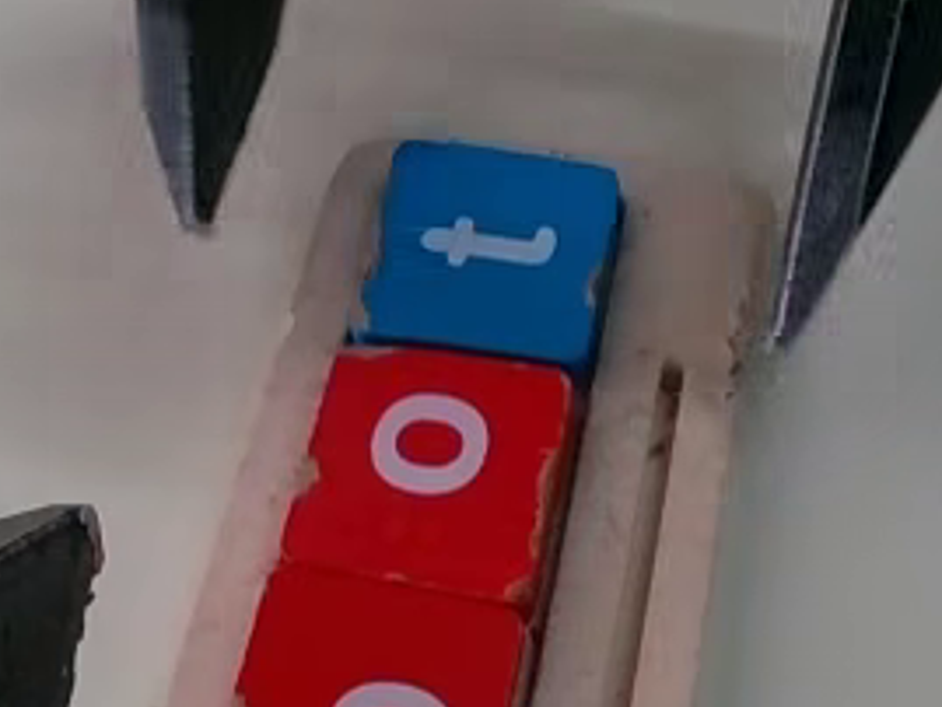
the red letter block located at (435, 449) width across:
3.1 cm
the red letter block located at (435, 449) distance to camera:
17.0 cm
